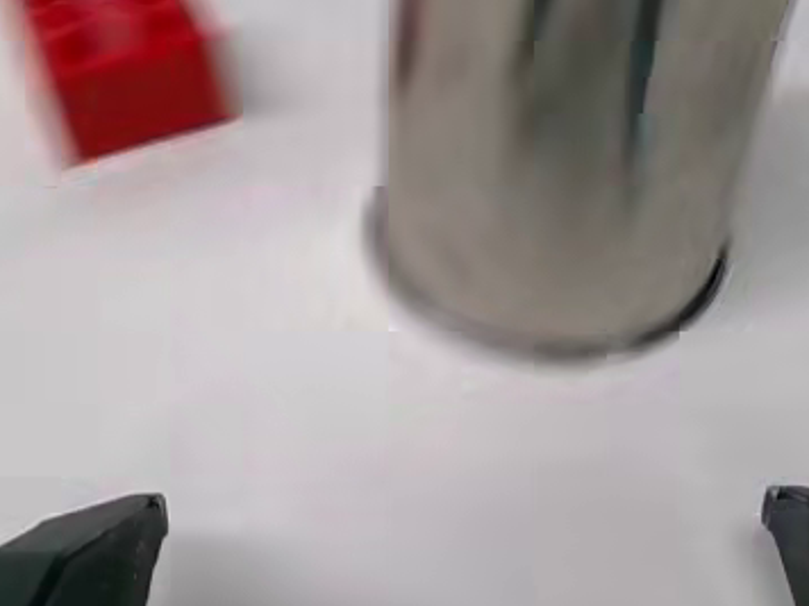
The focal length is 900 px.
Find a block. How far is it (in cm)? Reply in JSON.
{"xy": [123, 46], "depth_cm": 15.0}
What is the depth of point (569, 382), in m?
0.130
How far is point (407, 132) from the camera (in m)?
0.119
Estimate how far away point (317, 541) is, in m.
0.115
